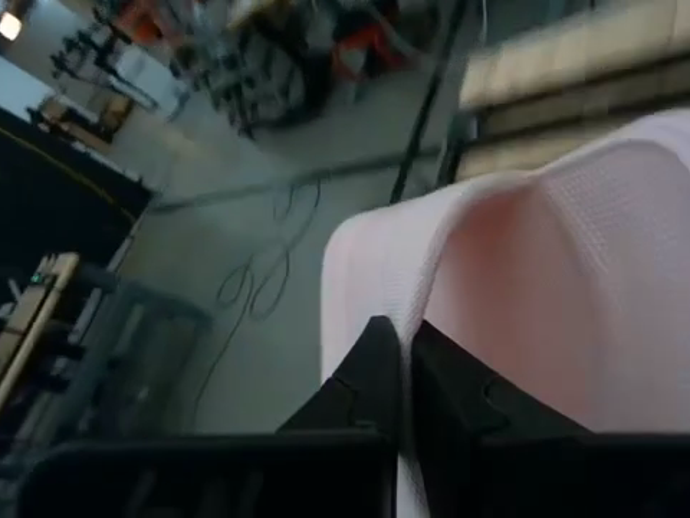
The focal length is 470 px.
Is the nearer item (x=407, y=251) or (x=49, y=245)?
(x=407, y=251)

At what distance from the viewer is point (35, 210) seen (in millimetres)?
4132

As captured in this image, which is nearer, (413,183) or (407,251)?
(407,251)

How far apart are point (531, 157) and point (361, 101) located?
2.46 meters

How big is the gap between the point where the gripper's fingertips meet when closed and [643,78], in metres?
0.55

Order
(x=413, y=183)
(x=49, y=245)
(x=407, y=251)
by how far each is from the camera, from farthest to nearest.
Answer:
(x=49, y=245)
(x=413, y=183)
(x=407, y=251)

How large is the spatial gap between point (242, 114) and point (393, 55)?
52.09 inches

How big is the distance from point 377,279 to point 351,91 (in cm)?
312.5

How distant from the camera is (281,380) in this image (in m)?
2.11

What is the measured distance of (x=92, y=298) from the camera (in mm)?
2604

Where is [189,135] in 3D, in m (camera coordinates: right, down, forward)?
(-1.659, -1.311, 5.008)

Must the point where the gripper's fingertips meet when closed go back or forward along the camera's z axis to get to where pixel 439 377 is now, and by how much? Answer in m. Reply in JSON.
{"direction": "back", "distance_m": 0.034}

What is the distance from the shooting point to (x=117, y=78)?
5.18 meters

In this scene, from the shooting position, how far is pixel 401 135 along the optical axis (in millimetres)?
2408

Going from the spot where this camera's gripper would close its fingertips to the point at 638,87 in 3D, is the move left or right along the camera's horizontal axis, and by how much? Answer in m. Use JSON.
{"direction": "right", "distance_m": 0.314}

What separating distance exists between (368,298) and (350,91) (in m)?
3.12

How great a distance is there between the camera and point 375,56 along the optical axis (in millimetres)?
2774

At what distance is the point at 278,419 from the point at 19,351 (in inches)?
49.76

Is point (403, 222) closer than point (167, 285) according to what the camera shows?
Yes

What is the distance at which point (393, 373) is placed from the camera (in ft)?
0.25

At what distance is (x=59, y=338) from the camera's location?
254.8 centimetres

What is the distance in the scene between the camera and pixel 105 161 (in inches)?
180.07

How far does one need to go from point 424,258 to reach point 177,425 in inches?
107.79

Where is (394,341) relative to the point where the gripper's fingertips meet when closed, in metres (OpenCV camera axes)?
(-0.003, -0.004, -0.018)

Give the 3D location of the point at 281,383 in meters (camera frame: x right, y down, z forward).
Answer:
(-0.287, 0.562, 2.105)

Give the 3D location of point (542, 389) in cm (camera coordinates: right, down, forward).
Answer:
(5.3, 3.5, 12.2)

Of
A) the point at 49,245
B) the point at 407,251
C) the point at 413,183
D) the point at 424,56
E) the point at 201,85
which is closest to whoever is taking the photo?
the point at 407,251
